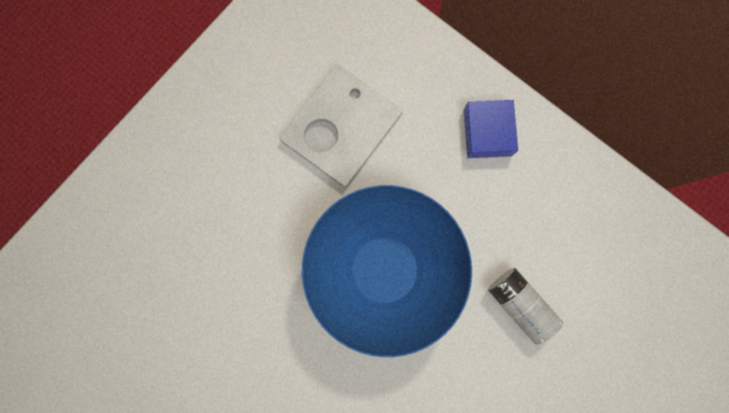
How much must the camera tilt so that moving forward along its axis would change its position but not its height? 82°
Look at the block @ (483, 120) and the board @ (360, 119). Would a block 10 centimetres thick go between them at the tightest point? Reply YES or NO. NO
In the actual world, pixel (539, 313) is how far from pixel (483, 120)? 15 centimetres
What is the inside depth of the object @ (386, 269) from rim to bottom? 5 centimetres
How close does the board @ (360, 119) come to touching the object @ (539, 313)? 13 centimetres
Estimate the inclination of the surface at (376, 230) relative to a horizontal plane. 49°
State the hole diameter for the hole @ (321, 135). 3 centimetres
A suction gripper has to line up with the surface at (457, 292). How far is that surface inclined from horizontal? 68°
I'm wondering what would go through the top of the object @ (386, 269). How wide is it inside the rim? 11 centimetres
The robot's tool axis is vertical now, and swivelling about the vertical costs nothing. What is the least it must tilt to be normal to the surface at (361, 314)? 52°
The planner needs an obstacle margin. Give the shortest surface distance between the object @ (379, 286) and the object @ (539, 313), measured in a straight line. 3 centimetres
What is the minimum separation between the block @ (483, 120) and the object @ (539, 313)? 9 centimetres
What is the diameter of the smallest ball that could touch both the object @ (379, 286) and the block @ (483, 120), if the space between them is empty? 6 centimetres
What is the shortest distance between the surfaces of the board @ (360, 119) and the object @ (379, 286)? 3 centimetres
